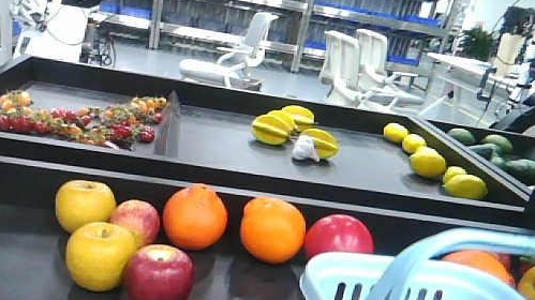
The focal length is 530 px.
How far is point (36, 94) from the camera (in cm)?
137.2
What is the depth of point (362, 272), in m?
0.476
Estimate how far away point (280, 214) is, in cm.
73.4
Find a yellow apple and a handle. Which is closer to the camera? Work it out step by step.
Yellow apple: pixel (100, 250), depth: about 59.9 cm
Handle: pixel (455, 239), depth: about 31.5 cm
Compare the depths: 31.5 < 59.9
Closer to the camera: handle
